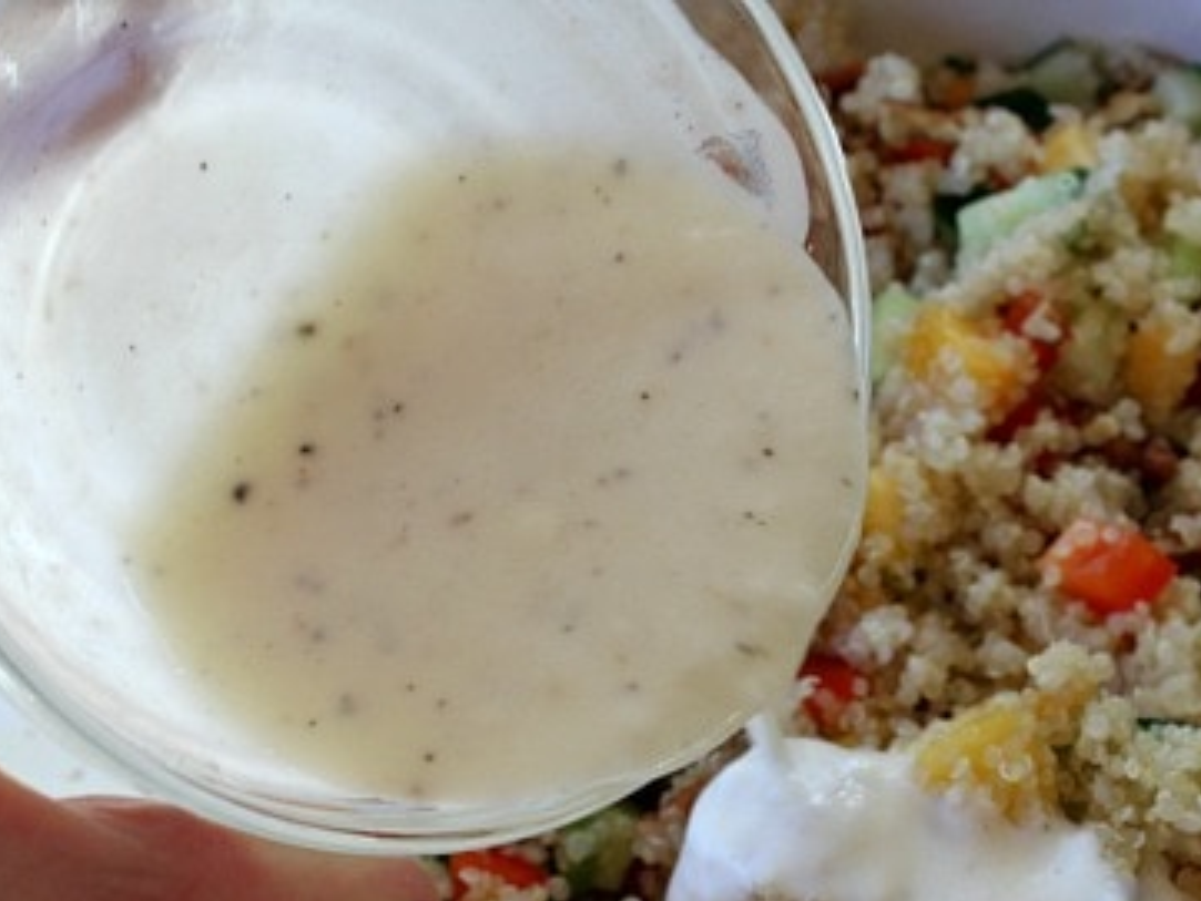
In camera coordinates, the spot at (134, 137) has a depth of 0.387 m.
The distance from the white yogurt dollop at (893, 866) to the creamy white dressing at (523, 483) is 0.069 m.
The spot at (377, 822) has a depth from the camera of 0.382 m.
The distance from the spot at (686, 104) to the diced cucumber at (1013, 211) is 0.088 m.
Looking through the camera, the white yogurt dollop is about 0.424 m away.
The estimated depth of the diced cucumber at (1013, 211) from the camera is 0.488 m.
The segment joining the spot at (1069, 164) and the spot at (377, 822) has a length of 0.163 m.
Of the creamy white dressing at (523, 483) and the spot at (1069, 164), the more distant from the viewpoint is the spot at (1069, 164).
